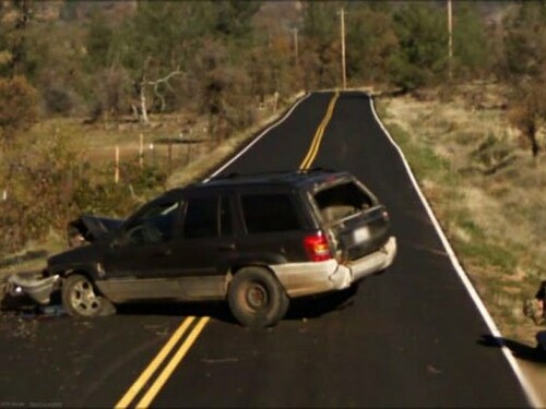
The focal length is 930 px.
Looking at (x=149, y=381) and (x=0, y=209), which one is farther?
(x=0, y=209)

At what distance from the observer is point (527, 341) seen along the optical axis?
32.9 ft

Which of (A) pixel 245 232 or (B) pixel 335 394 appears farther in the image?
(A) pixel 245 232

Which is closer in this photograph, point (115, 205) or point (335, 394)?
point (335, 394)

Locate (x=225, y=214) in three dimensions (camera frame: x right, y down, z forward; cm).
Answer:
(-57, 12, 1119)

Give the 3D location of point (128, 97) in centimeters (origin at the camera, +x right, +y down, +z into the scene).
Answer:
(-821, -608, 5318)

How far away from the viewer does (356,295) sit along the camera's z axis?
1226cm

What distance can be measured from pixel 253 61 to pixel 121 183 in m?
43.9

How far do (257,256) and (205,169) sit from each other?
724 inches

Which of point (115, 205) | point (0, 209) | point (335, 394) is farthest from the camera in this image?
point (0, 209)

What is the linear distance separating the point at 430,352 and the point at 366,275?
5.86 ft

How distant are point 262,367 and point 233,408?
4.11 ft

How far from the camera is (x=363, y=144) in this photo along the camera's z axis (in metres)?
35.4

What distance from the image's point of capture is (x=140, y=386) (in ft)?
28.9

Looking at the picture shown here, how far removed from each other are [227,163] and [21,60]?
19782 millimetres

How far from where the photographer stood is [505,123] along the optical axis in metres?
47.4

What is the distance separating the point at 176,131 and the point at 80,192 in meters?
33.3

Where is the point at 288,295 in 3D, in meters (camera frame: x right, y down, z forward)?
(0.18, 1.04, 10.74)

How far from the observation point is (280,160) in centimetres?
2963

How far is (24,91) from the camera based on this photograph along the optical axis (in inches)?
1547

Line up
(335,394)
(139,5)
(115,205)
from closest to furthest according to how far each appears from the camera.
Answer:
1. (335,394)
2. (115,205)
3. (139,5)

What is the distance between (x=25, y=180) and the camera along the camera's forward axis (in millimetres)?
21122

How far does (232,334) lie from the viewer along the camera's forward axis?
10.6m
